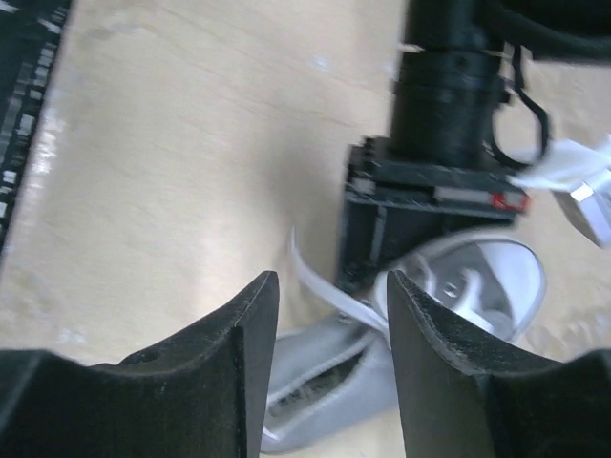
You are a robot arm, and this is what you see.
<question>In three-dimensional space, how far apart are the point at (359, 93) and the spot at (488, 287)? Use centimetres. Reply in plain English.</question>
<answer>Approximately 18.8 cm.</answer>
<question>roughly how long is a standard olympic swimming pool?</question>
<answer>an olympic swimming pool is 50 metres long.</answer>
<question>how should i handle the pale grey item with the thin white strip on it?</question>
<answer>grip gently, don't snag the strip</answer>
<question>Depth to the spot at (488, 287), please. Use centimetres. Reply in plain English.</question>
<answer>Roughly 27.7 cm.</answer>
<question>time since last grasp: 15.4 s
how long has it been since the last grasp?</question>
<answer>it's been 15.4 seconds since the last grasp.</answer>
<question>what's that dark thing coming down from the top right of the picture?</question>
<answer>it's a black mechanical device with a cylindrical body and a cable, likely part of another robot arm.</answer>
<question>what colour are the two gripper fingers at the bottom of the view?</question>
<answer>black</answer>
